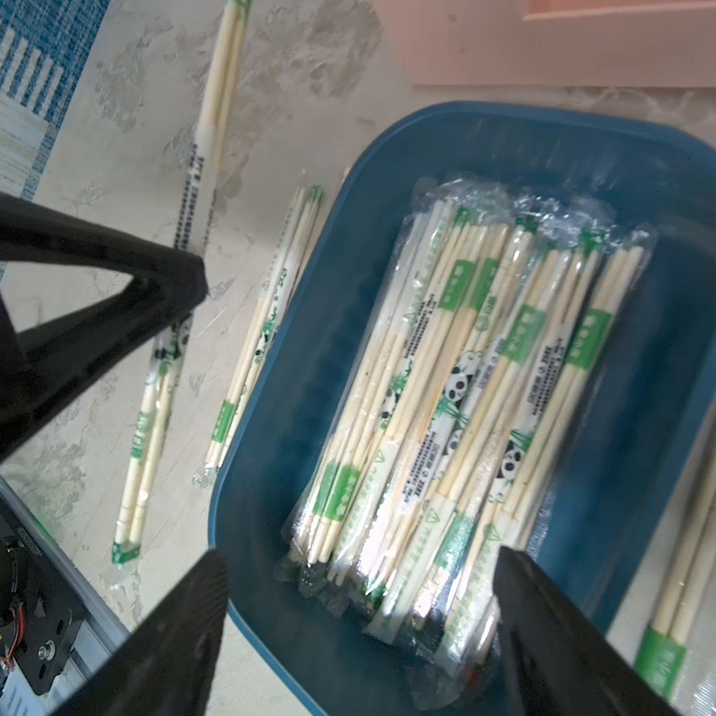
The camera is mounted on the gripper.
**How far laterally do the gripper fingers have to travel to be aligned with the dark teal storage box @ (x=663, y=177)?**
Right by 114 millimeters.

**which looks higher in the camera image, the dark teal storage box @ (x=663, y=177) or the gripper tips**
The dark teal storage box @ (x=663, y=177).

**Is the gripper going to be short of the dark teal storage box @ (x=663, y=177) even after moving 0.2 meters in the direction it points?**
Nope.

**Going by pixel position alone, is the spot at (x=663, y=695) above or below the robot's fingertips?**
Below.

